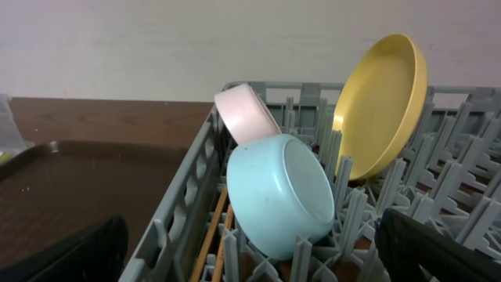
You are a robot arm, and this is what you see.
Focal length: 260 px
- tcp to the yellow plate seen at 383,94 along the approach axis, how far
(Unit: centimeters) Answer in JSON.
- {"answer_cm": 24.0}
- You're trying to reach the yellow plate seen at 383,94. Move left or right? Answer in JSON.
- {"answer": "right"}
